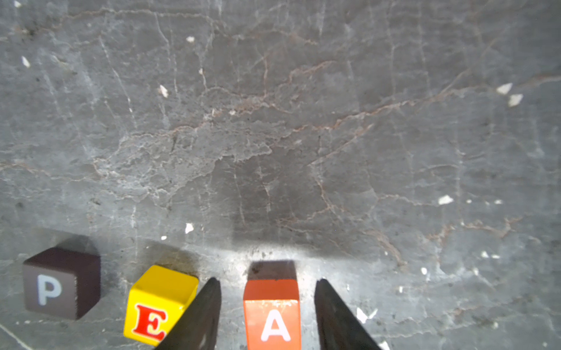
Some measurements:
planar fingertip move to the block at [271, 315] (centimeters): 0.0 to the right, 1.2 down
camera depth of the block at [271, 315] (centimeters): 9.6
